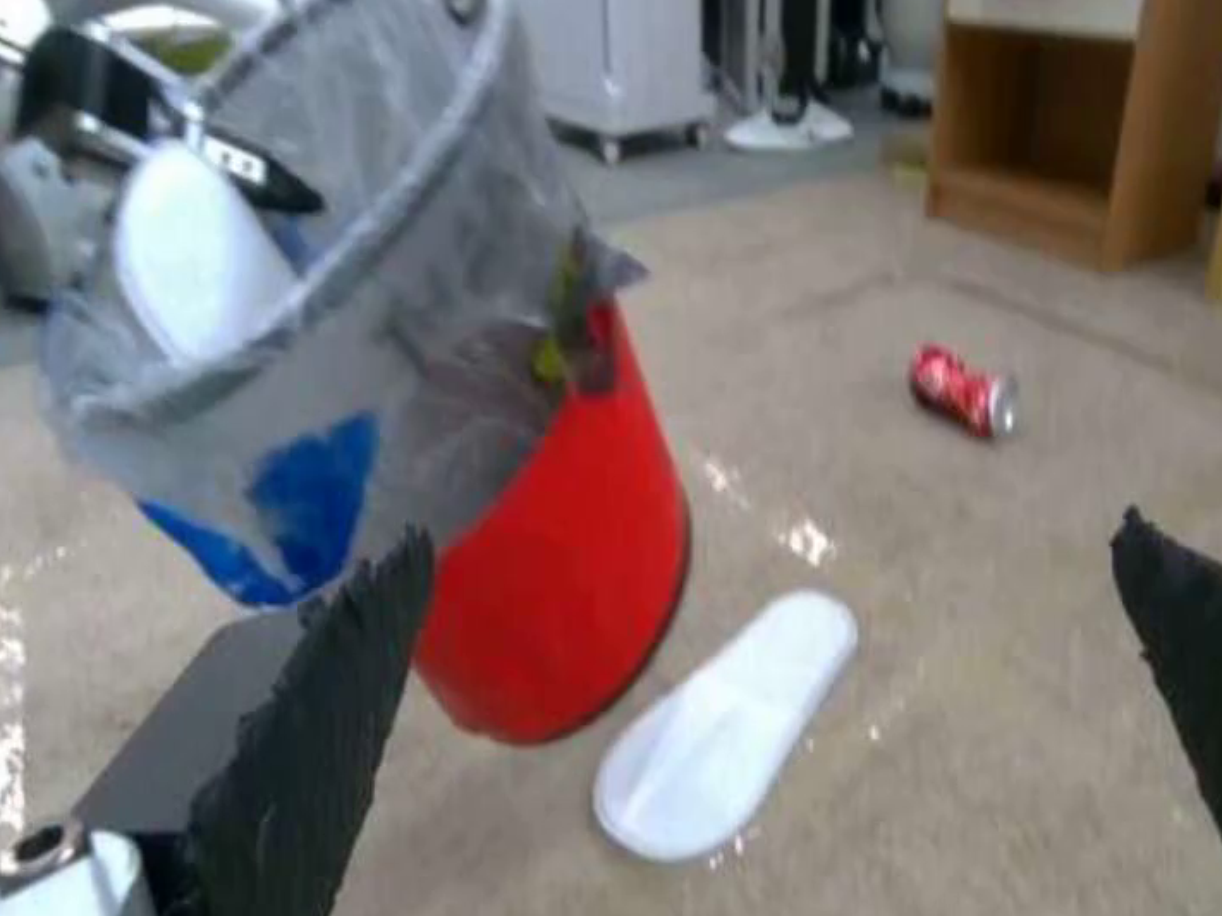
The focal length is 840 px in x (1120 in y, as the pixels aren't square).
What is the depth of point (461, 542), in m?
0.37
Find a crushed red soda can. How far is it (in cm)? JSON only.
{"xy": [982, 399], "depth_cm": 96.2}
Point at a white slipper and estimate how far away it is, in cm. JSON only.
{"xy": [690, 772], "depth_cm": 59.4}
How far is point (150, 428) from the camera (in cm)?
28.8
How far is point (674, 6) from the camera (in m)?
2.04
